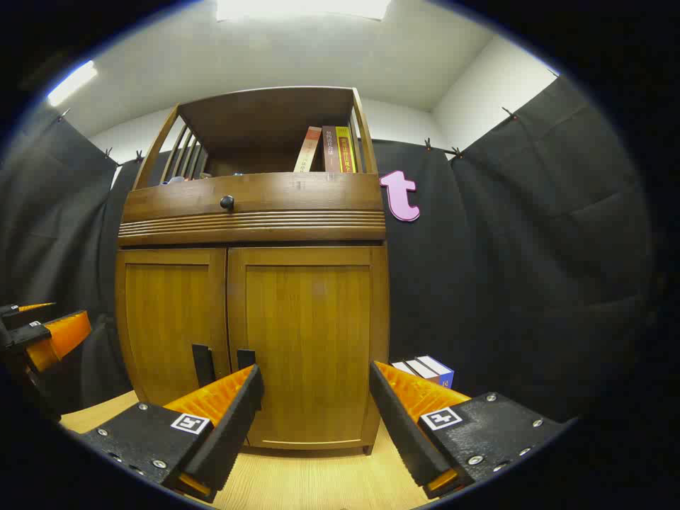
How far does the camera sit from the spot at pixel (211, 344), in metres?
0.329
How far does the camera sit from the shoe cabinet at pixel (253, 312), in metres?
0.351
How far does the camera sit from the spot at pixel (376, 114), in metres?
1.487
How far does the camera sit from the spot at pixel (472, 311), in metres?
0.955
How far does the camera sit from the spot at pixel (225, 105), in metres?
0.517
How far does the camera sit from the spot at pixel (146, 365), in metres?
0.288
